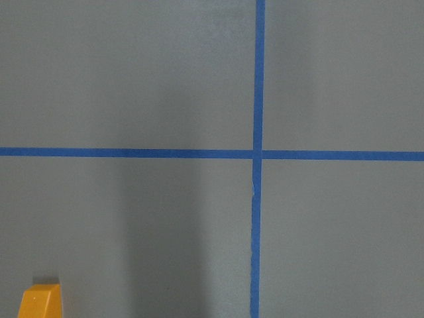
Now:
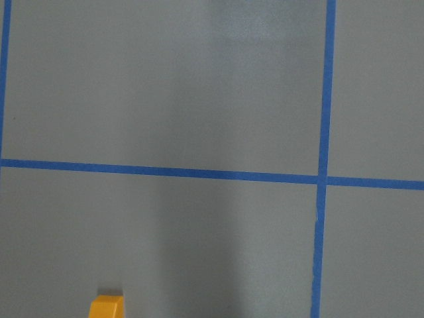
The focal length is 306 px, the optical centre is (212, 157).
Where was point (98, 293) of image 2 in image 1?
[33, 282]
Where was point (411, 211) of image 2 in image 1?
[346, 181]
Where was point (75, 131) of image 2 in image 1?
[1, 114]
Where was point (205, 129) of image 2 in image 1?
[137, 107]
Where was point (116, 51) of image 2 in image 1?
[40, 27]
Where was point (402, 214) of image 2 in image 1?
[337, 186]
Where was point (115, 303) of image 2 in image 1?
[49, 292]
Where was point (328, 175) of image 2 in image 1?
[263, 149]
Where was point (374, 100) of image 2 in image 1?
[306, 71]
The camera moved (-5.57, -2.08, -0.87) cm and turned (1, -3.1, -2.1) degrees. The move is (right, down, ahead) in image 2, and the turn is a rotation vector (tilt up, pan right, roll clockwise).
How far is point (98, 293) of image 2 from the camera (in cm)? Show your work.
Same point in image 1: (33, 282)
Lens distortion: small
Corrected for the turn = (33, 282) rotated by (-1, 3.1, 2.1) degrees = (49, 278)
Parallax in x = 49 - 98 = -49 px
Pixels from centre = 49 - 212 = -163 px
Depth = (focal length · move right - pixels from centre · move ahead) / parallax = (306 · (-5.57) - (-163) · (-0.87)) / (-49) = (-1704.42 - 141.81) / (-49) = -1846.23 / (-49) = 37.7 cm
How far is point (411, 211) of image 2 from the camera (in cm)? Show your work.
Same point in image 1: (346, 181)
Lens distortion: small
Corrected for the turn = (346, 181) rotated by (-1, 3.1, 2.1) degrees = (365, 192)
Parallax in x = 365 - 411 = -46 px
Pixels from centre = 365 - 212 = 153 px
Depth = (focal length · move right - pixels from centre · move ahead) / parallax = (306 · (-5.57) - 153 · (-0.87)) / (-46) = (-1704.42 - (-133.11)) / (-46) = -1571.31 / (-46) = 34.2 cm
